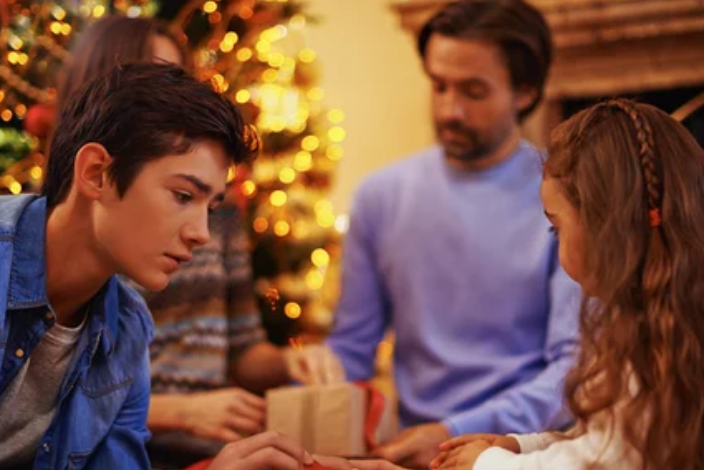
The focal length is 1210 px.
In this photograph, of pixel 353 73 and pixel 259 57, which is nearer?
pixel 259 57

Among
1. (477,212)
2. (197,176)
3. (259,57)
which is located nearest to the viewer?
(197,176)

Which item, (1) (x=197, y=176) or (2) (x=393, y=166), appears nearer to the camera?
(1) (x=197, y=176)

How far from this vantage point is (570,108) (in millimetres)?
4303

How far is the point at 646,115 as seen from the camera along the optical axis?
5.42ft

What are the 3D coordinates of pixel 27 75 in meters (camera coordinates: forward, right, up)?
(3.21, -0.86, 0.42)

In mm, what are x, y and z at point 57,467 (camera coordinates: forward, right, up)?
(1719, -420, -332)

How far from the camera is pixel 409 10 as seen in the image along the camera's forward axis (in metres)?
4.27

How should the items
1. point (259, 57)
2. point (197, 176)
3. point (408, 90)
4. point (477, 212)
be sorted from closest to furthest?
point (197, 176) → point (477, 212) → point (259, 57) → point (408, 90)

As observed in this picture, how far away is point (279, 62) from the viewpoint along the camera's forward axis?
12.1ft

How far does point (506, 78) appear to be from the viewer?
9.48ft

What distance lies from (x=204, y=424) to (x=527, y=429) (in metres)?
0.71

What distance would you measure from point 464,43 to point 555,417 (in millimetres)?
906

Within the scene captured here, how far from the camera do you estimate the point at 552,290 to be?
2767mm

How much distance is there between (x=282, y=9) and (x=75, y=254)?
2080mm

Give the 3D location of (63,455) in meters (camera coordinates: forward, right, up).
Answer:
(1.72, -0.41, -0.32)

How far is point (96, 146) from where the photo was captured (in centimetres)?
166

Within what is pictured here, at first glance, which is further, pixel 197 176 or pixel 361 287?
pixel 361 287

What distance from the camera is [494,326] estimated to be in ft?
9.21

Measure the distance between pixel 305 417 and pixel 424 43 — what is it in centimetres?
112

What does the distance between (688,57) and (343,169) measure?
1.66 metres

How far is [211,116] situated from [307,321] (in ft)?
7.14

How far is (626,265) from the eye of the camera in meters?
1.57
